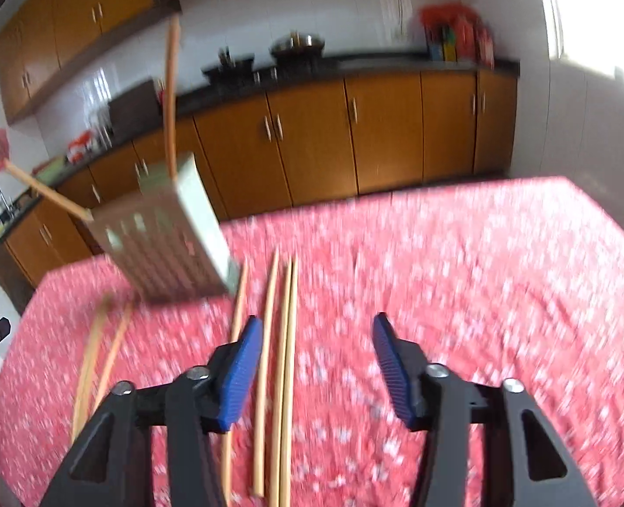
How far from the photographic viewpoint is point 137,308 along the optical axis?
29.8 centimetres

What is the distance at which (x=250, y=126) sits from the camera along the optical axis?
1197 mm

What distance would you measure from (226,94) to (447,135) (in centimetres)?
121.8

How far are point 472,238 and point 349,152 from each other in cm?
117.3

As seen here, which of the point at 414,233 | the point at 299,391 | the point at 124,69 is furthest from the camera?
the point at 124,69

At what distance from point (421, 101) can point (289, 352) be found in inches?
56.62

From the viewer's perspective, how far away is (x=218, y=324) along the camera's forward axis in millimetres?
263

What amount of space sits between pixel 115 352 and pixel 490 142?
194.4cm

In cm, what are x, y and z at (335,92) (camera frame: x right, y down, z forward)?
(11.2, -77.7, 113.5)

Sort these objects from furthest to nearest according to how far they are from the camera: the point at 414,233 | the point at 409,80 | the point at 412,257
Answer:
the point at 409,80 → the point at 414,233 → the point at 412,257

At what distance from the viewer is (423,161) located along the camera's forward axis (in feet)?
4.652

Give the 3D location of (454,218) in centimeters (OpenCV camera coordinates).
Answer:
(19.3, -4.8, 32.9)

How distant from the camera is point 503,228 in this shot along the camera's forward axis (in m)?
0.295

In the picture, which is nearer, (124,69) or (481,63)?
(481,63)

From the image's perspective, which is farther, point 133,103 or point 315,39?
point 133,103

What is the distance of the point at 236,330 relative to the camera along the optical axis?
0.249 meters

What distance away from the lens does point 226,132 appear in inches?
47.08

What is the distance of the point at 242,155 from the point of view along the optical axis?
128.9 centimetres

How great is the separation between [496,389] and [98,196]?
186.3cm

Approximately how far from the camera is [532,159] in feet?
3.980

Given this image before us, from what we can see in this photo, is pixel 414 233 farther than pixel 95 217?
Yes

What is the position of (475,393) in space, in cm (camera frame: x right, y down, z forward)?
(5.0, 4.3, 6.4)

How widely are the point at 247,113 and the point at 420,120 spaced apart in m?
0.907
